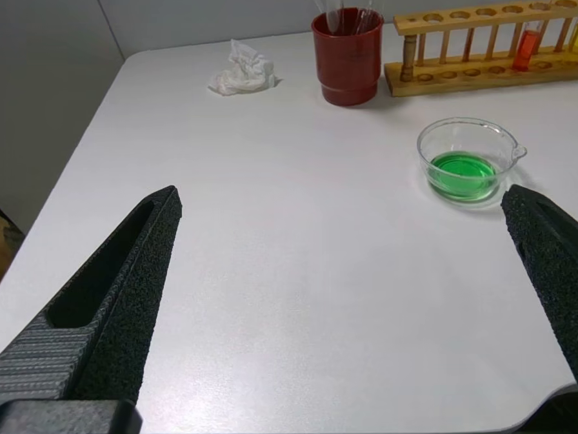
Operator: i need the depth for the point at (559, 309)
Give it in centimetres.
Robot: 9.4 centimetres
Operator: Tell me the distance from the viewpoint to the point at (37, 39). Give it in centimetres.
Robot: 68.9 centimetres
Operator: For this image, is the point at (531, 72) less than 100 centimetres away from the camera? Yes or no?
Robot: yes
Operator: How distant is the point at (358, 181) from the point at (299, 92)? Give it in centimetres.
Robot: 18.5 centimetres
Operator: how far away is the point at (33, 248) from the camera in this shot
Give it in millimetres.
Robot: 406 millimetres
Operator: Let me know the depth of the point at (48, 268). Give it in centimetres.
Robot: 38.6 centimetres
